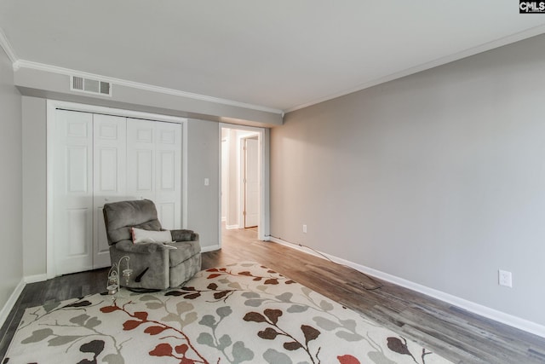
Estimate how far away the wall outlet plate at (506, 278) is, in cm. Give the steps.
Endpoints: (505, 270), (505, 286)
Physical size ≈ 14.3 cm
Apparent size = 286 - 270 = 16 px
Focal length ≈ 270 px
Distance from the camera = focal length · physical size / apparent size = 270 · 14.3 / 16 = 241.3 cm
